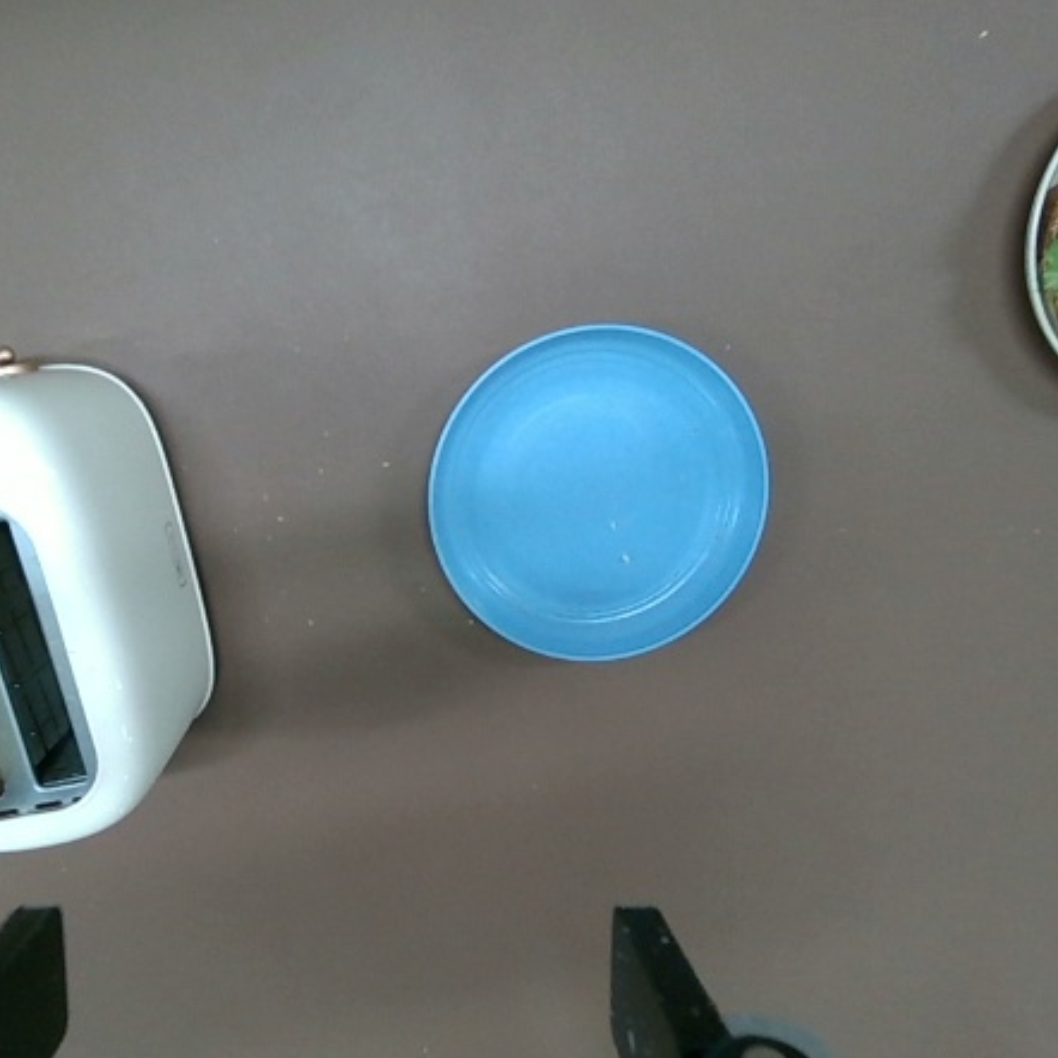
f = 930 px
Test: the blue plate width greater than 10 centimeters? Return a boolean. True
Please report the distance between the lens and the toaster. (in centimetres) The range from the camera to the toaster is 40.1 centimeters.
